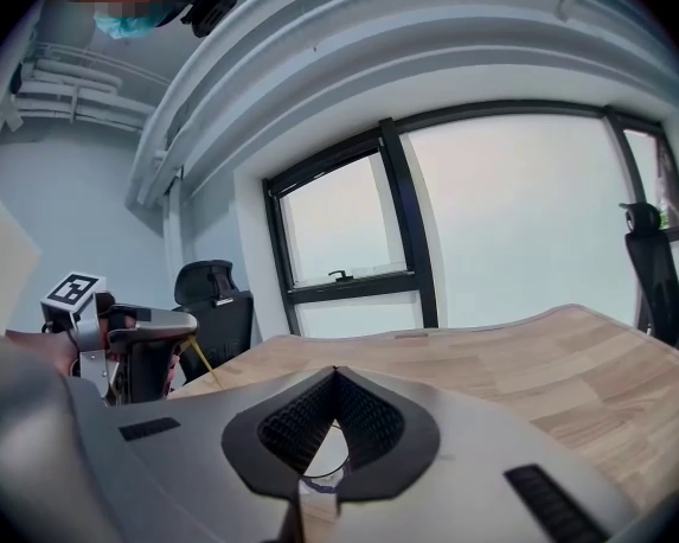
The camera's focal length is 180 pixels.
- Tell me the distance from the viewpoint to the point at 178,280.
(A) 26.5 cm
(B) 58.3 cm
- B
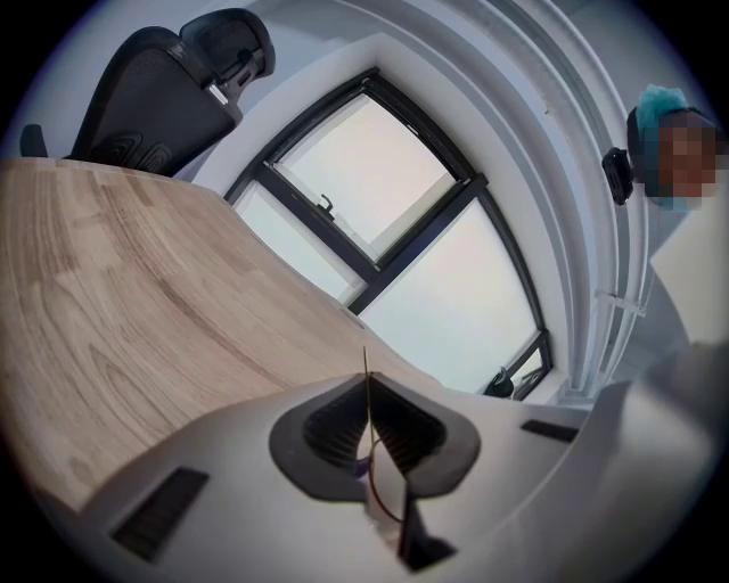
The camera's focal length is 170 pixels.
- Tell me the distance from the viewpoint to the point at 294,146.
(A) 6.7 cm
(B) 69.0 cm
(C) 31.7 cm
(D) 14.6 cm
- B
